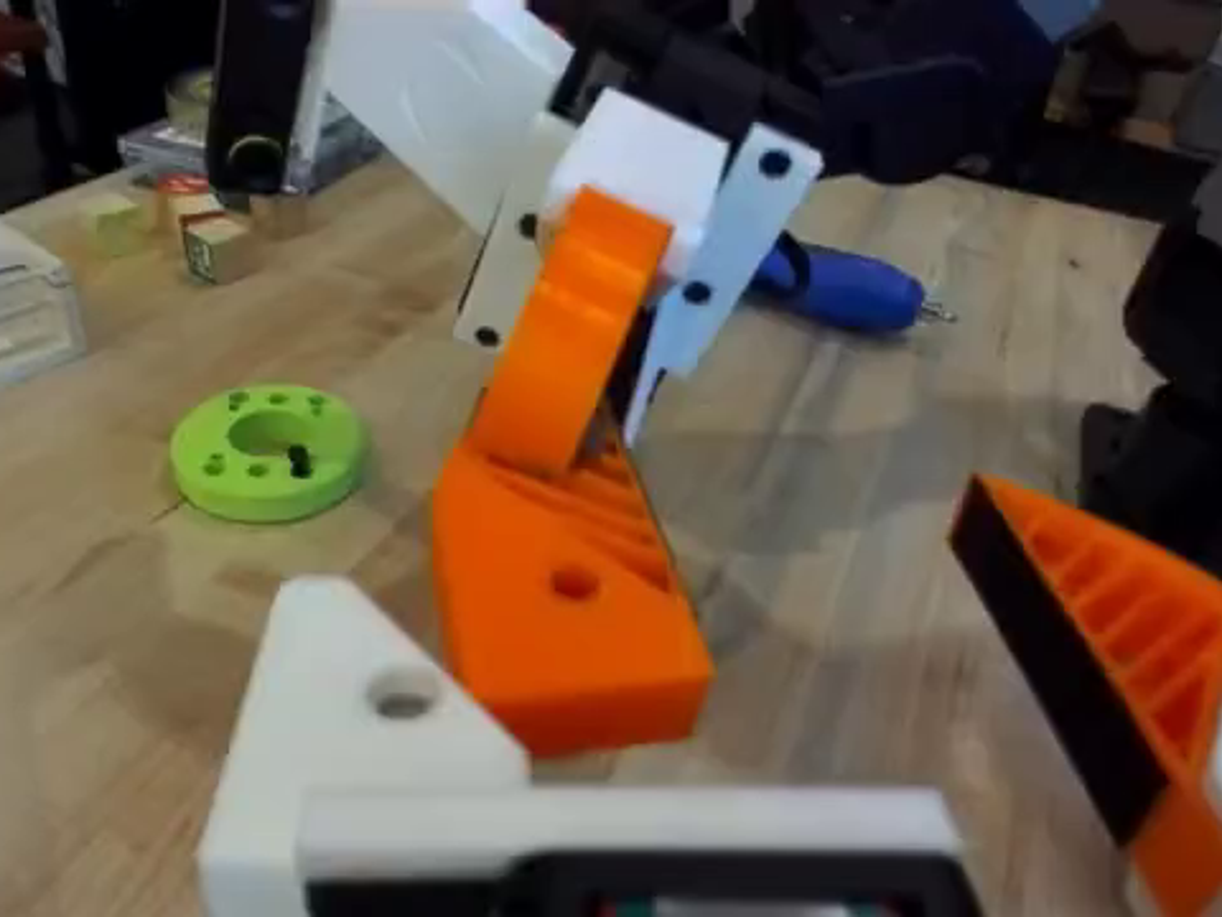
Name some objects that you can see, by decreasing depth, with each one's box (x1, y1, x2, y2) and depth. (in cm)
wooden letter block: [155, 173, 211, 237]; 62.2 cm
wooden letter block: [168, 194, 227, 237]; 59.6 cm
blue screwdriver: [751, 234, 957, 336]; 58.0 cm
wooden letter block: [183, 217, 257, 285]; 57.6 cm
green plastic ring: [171, 385, 367, 522]; 45.3 cm

